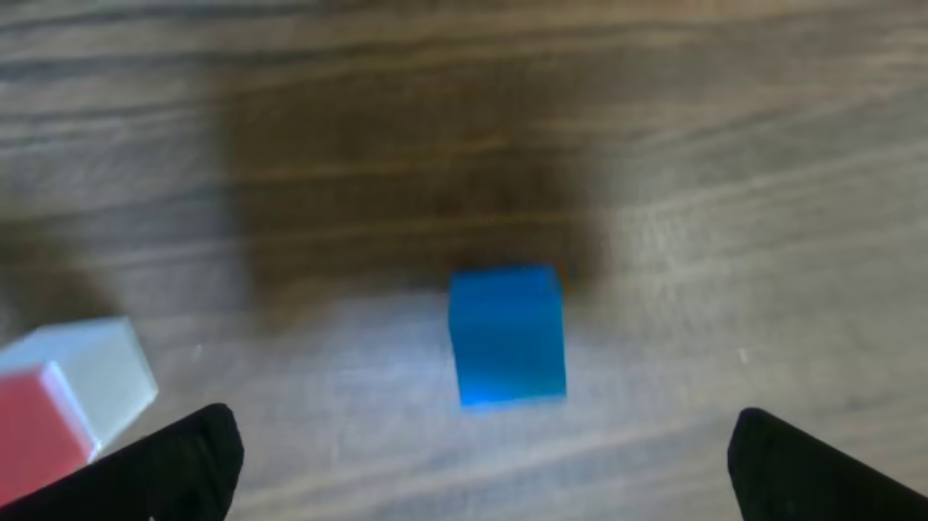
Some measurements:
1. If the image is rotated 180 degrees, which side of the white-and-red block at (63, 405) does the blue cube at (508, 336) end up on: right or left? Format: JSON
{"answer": "left"}
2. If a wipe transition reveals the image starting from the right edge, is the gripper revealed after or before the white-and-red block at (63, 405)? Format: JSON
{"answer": "before"}
